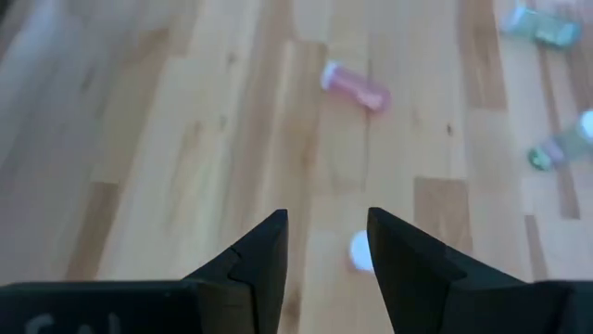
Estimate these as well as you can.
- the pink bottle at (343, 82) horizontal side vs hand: right
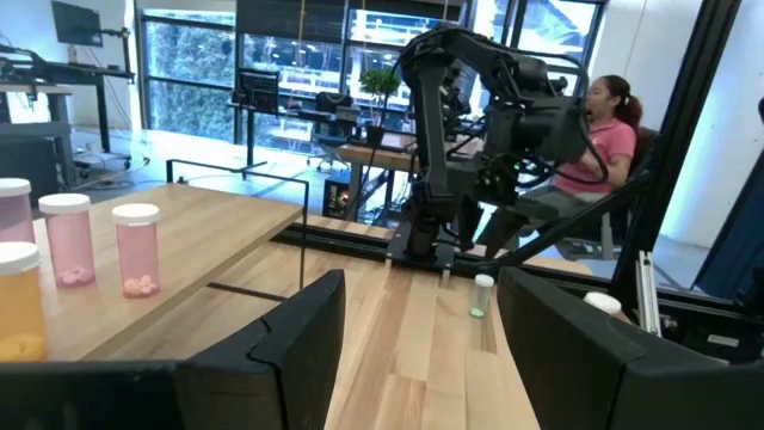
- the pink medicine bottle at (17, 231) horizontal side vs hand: left
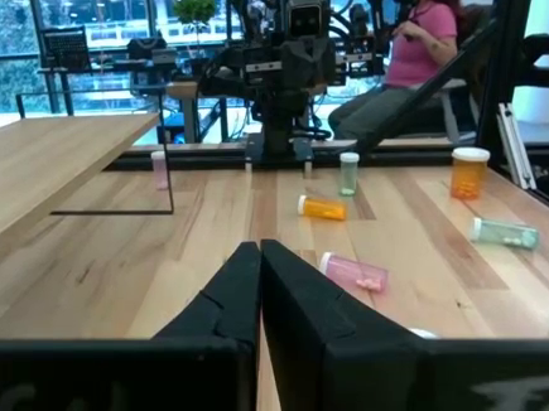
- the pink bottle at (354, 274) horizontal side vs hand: right
